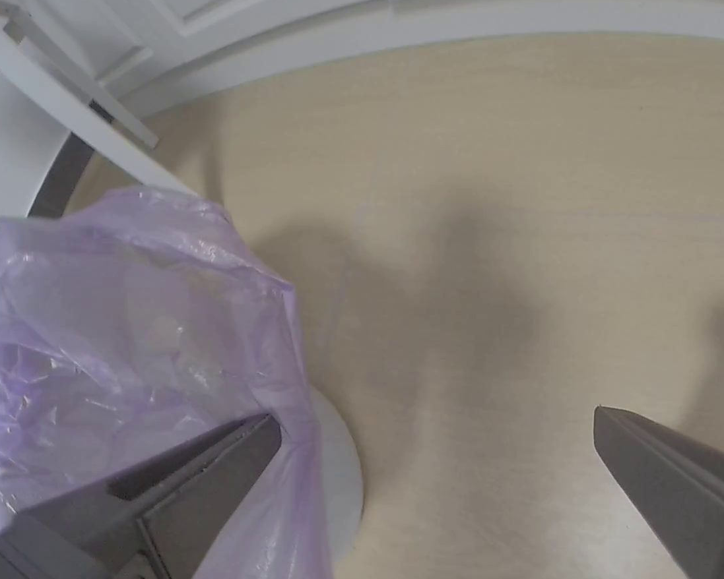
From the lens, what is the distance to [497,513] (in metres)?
0.209

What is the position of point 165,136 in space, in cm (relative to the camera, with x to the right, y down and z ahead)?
(-42.3, -30.2, 63.6)

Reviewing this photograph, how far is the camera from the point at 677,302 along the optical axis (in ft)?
0.611

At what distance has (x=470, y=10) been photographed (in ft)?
1.020

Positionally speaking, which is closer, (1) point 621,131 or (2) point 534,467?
(2) point 534,467

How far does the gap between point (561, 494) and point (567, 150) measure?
0.286 meters

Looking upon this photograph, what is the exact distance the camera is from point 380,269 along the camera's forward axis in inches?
12.29

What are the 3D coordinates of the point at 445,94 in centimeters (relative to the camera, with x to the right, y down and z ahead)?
(9.0, -22.1, 34.2)

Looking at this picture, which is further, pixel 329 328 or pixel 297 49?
pixel 297 49

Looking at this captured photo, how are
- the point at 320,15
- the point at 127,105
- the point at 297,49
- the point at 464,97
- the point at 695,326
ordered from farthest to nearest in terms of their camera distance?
1. the point at 127,105
2. the point at 297,49
3. the point at 320,15
4. the point at 464,97
5. the point at 695,326

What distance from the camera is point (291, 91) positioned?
47.7 cm

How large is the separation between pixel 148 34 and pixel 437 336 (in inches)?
26.24

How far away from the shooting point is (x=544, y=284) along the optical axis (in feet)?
0.788

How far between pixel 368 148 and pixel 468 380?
267mm

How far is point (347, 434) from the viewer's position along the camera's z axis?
0.891ft

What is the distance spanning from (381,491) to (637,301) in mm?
245

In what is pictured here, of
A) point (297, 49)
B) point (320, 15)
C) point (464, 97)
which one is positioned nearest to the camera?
point (464, 97)

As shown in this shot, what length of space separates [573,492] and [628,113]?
336 millimetres

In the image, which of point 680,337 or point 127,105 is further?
point 127,105

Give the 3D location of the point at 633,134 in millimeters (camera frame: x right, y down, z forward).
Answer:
(247, -140, 231)

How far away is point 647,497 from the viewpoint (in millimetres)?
57

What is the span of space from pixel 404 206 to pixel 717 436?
12.72 inches

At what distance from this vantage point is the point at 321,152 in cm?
39.8
